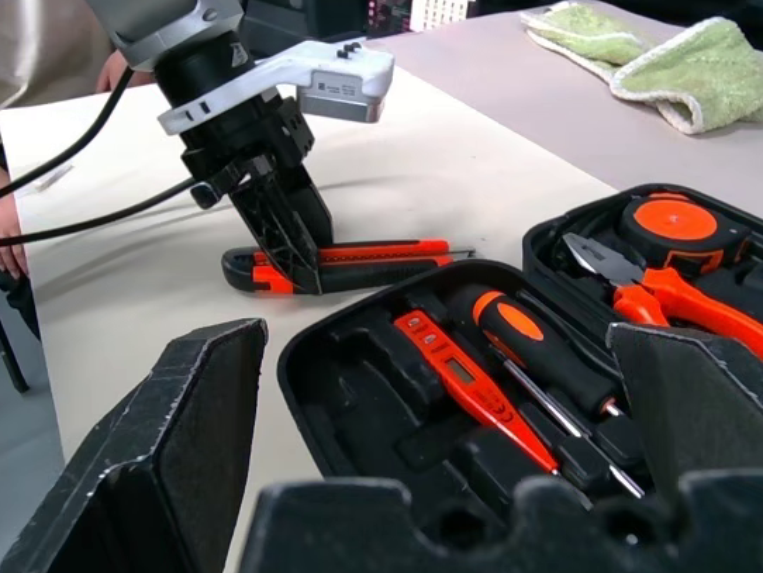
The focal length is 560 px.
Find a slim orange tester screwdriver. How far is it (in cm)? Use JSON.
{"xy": [473, 389], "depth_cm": 24.4}
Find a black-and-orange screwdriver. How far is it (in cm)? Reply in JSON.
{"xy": [544, 352], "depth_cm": 25.6}
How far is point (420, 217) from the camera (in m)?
0.38
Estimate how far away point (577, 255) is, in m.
0.30
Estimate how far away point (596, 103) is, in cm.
53.7
